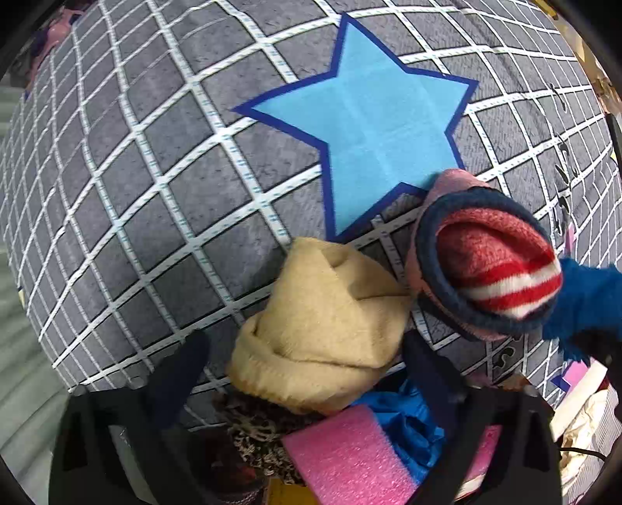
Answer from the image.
- the pink foam block at x=345, y=462 z distance from camera: 7.7 centimeters.
- the rolled beige sock at x=323, y=331 distance to camera: 8.7 centimeters.
- estimated depth of the grey checked mat at x=156, y=175: 10.3 centimeters.
